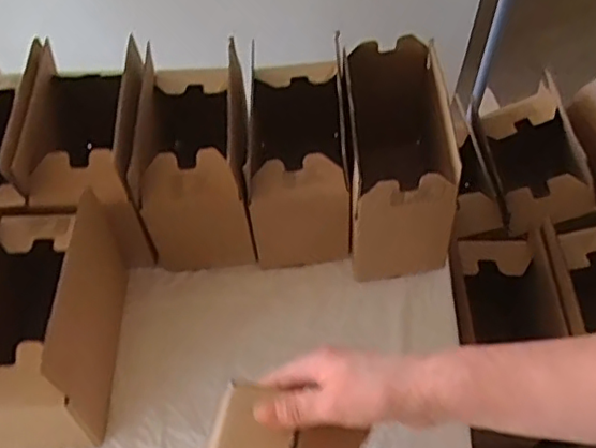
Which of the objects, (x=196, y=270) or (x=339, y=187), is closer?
(x=339, y=187)

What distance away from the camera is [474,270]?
32.74 inches

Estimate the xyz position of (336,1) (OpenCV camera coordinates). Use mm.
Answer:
(76, -443, 1280)

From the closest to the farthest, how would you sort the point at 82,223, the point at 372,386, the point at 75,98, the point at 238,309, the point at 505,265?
the point at 372,386 < the point at 82,223 < the point at 238,309 < the point at 505,265 < the point at 75,98

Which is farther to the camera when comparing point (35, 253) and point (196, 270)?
point (196, 270)

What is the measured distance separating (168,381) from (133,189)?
0.21 meters

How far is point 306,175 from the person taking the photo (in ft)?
2.20

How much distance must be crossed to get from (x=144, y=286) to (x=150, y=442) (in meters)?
0.18

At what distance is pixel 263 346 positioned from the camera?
2.345ft

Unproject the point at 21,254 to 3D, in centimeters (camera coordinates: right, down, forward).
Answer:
(-26.0, 2.9, 60.7)

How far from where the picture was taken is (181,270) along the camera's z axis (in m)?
0.75

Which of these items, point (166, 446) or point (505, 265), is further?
point (505, 265)

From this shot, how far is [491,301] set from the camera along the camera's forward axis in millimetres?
811

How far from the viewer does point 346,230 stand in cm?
71.1

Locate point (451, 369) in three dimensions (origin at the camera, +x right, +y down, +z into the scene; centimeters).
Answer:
(9.6, 9.1, 40.3)

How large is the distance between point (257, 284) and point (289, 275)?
0.128 feet

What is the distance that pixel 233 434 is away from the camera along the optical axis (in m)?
0.43

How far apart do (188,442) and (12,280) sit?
0.766 ft

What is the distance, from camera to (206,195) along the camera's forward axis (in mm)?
656

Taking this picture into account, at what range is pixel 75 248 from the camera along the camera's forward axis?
58.9cm

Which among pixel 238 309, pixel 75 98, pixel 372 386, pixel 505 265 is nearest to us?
pixel 372 386

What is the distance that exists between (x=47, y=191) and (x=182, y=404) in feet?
0.85

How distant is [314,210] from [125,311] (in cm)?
24.5
